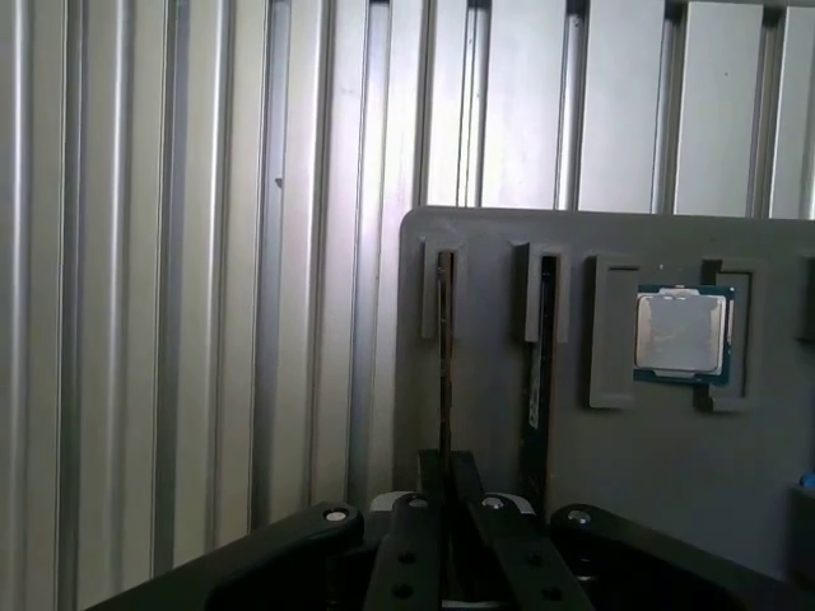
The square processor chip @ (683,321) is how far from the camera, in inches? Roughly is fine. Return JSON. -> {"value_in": 7}
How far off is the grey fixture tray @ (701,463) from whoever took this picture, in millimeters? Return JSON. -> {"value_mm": 200}
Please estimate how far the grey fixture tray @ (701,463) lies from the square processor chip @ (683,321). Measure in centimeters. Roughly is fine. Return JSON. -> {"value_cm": 6}
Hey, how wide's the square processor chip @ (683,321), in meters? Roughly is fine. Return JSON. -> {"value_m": 0.03}
